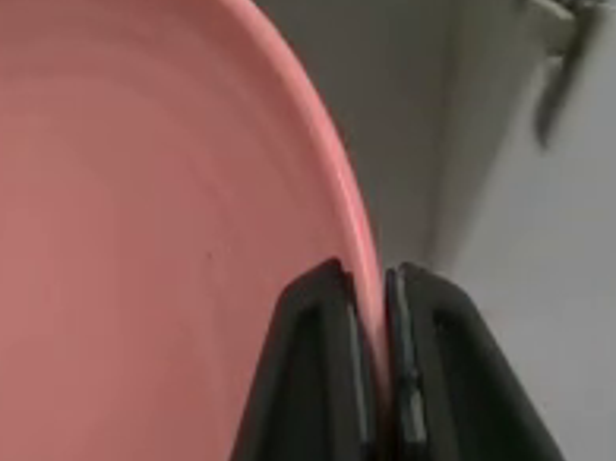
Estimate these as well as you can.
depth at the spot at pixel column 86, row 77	16.5 centimetres.
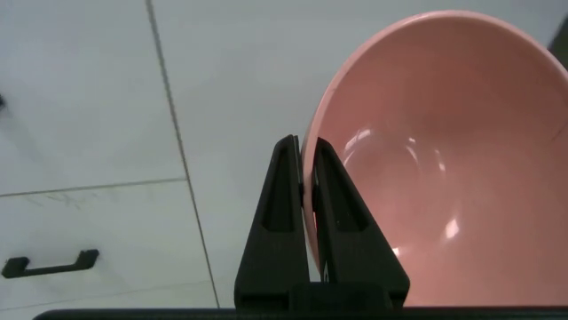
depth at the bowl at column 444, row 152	16.8 centimetres.
